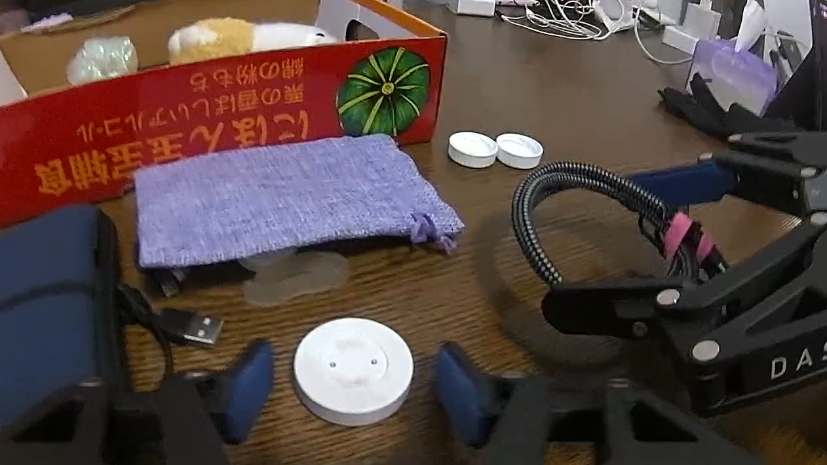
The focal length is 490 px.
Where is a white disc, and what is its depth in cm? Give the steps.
Position in the image: (353, 369)
Edges: (294, 371), (413, 371)
Size in pixels = 413 − 294 = 119 px
Physical size ≈ 4.0 cm
Depth = focal length × physical size ÷ size in pixels = 490 × 4.0 ÷ 119 = 16.5 cm
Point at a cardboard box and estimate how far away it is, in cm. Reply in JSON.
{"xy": [47, 144], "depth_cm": 20.9}
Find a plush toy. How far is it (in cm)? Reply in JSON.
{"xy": [211, 37], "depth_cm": 29.3}
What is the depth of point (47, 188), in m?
0.22
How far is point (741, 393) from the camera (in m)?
0.09
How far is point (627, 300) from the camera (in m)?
0.14
